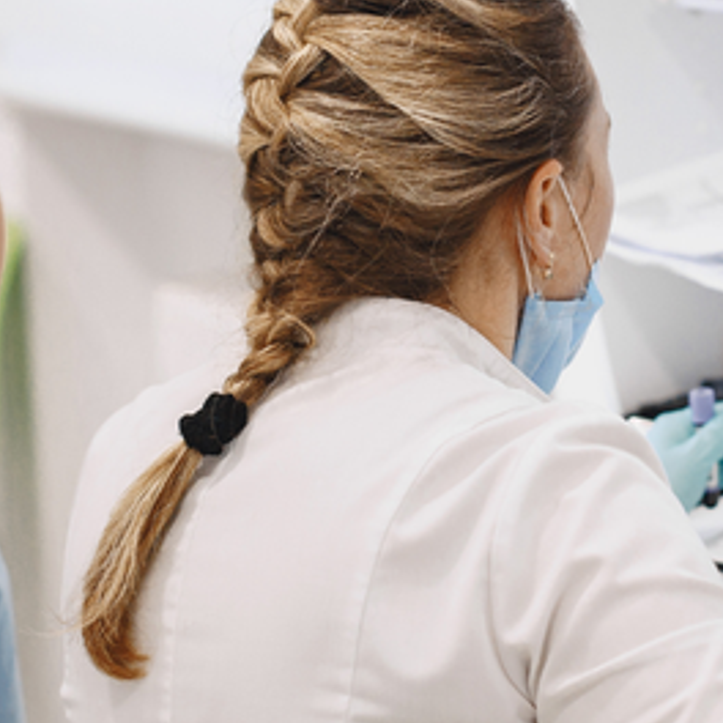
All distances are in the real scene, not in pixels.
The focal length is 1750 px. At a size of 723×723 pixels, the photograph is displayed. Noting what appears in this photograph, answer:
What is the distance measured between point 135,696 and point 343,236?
28cm

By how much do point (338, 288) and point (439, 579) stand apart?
192mm

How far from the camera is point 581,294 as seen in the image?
1105 millimetres

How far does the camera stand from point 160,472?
981 mm

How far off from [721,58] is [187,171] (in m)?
0.96

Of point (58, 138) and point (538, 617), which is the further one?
point (58, 138)

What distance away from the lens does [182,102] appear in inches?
89.6

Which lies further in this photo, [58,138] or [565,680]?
[58,138]

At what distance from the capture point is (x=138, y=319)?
8.44ft

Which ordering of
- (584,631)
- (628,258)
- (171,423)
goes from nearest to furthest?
(584,631) → (171,423) → (628,258)

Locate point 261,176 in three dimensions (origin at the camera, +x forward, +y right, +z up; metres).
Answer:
(1.02, -0.06, 0.11)

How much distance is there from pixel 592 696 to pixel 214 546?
0.22 meters

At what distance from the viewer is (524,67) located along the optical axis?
979 mm

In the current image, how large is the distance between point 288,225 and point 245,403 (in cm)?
11

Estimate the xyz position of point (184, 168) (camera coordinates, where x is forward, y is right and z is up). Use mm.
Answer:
(2464, -249, 272)

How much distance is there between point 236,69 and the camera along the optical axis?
217 centimetres

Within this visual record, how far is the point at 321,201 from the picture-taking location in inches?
38.9

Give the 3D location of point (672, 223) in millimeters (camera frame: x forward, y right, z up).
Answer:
(1621, 291, 129)

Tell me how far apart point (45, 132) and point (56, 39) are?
15cm

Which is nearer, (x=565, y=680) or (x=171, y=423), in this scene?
(x=565, y=680)

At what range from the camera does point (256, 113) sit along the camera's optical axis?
1.01m

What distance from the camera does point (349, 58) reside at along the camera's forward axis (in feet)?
3.15

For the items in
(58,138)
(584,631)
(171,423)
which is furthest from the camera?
(58,138)
